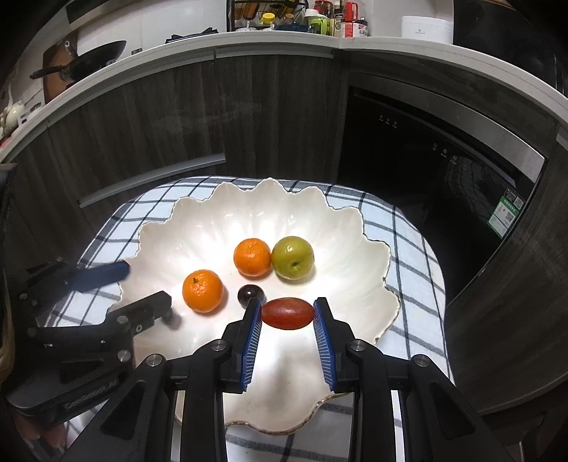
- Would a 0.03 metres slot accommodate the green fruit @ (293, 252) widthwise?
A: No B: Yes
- A
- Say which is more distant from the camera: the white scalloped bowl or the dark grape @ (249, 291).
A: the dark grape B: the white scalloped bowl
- B
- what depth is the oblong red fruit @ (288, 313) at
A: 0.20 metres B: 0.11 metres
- B
